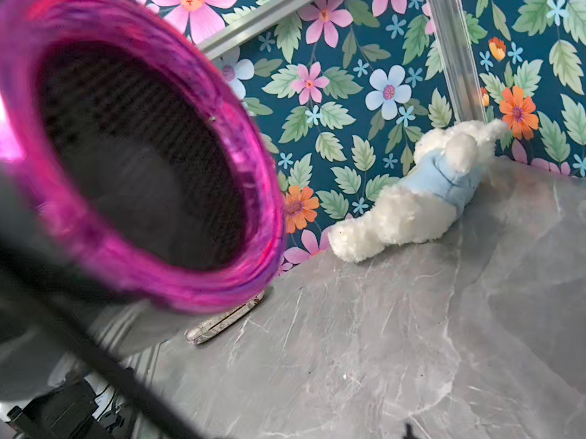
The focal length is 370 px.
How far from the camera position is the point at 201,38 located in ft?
2.090

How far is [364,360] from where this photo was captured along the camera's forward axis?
1.449 feet

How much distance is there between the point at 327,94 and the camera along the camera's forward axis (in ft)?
2.295

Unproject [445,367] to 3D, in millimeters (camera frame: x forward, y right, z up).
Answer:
(388, 160, -148)

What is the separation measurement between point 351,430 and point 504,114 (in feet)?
1.801

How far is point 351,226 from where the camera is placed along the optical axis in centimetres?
56.9

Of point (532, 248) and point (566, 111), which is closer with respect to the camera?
point (532, 248)

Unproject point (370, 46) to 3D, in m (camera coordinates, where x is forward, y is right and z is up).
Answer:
(0.684, 0.134, 0.283)

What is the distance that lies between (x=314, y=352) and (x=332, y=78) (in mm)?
455

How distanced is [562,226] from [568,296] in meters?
0.124

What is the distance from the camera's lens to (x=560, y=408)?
12.10 inches

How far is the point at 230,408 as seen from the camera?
46.9 centimetres

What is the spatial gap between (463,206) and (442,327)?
0.201 m

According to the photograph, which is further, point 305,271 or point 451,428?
point 305,271

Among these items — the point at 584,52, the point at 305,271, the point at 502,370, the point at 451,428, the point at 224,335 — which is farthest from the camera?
the point at 305,271

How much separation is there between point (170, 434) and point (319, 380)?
1.340 ft

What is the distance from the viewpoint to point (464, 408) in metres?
0.341

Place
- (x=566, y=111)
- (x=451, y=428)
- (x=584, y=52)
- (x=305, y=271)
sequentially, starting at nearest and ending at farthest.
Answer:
1. (x=451, y=428)
2. (x=584, y=52)
3. (x=566, y=111)
4. (x=305, y=271)

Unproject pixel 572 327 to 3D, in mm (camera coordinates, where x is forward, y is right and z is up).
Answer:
(365, 269, -100)

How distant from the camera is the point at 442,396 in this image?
0.360 metres

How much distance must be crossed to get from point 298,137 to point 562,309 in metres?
0.483

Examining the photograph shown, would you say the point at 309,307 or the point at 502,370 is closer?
the point at 502,370

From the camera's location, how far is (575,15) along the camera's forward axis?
462 mm
